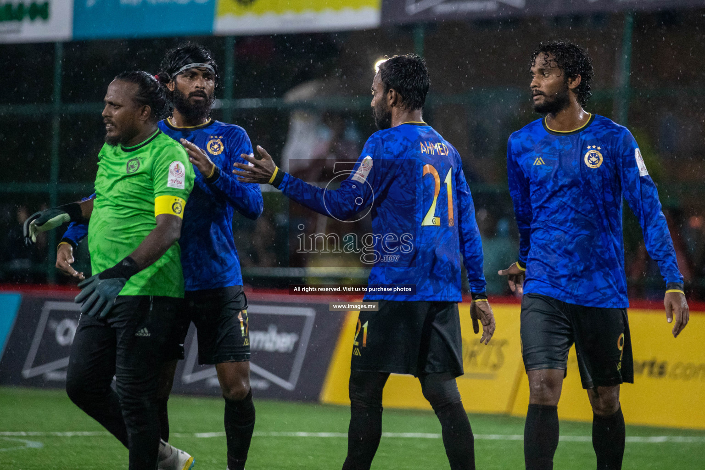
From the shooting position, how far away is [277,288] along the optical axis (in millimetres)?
24719

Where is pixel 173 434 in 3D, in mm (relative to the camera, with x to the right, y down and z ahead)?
(-1358, 1519, 13242)

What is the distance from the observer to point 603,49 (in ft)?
104

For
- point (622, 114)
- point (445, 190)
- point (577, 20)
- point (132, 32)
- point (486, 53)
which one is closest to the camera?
point (445, 190)

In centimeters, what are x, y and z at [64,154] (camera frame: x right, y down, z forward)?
(-484, -134, 2927)

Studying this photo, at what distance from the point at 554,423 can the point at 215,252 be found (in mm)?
2116

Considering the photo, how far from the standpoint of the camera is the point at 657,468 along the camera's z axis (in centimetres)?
1148

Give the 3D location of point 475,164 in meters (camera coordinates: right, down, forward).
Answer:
(2.18, -1.25, 30.98)

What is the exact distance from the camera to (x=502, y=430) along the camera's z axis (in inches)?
566

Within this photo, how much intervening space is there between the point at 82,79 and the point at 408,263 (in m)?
21.9

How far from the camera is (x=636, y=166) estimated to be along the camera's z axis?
8352 millimetres

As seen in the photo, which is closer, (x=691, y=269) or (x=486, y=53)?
(x=691, y=269)

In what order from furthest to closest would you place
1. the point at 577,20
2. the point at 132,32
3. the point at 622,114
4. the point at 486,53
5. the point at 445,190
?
the point at 486,53, the point at 577,20, the point at 132,32, the point at 622,114, the point at 445,190

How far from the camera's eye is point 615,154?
842cm

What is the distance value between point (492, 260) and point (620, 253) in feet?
42.7

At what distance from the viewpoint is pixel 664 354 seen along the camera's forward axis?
15305mm

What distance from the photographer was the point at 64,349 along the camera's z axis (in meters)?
18.6

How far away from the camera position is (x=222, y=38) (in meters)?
29.6

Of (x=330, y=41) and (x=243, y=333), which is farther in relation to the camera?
(x=330, y=41)

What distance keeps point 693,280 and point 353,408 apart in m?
12.9

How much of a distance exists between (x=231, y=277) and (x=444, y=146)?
5.05 ft

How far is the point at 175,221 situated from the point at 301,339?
10.2 metres

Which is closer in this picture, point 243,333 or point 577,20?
point 243,333
